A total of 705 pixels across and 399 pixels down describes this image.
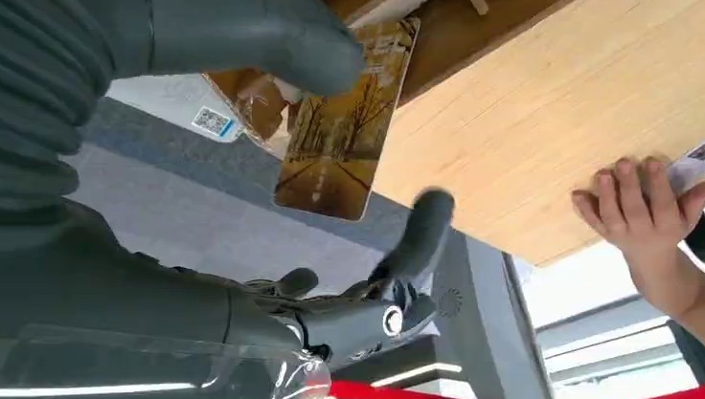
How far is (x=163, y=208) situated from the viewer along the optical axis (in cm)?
175.1

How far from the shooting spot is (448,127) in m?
0.370

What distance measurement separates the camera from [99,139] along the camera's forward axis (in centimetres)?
142.6

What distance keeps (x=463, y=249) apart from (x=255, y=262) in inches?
46.26

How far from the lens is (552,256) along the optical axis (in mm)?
589

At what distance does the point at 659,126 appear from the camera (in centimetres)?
38.5

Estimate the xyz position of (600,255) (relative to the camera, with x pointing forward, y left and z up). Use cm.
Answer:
(227.3, -138.7, -31.7)

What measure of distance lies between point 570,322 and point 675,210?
307.5cm

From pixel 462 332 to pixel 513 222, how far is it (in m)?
0.864

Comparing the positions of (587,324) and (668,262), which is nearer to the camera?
(668,262)

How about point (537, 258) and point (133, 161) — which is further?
point (133, 161)

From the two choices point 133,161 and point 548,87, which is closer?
point 548,87

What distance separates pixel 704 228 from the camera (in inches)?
30.05

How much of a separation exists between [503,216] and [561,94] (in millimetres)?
188

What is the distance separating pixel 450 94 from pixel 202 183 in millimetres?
1465

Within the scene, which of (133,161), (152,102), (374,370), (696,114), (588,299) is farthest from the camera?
(374,370)

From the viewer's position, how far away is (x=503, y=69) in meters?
0.320

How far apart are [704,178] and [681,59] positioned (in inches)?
8.16

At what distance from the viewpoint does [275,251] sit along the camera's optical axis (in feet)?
6.796

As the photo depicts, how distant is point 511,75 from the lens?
0.325 meters

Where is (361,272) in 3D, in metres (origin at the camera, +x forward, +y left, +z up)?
(2.285, -0.052, -0.402)

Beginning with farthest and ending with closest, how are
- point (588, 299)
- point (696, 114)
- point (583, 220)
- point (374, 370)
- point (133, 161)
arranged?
point (374, 370)
point (588, 299)
point (133, 161)
point (583, 220)
point (696, 114)

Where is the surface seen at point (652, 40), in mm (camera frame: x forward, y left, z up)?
(308, -229, 121)
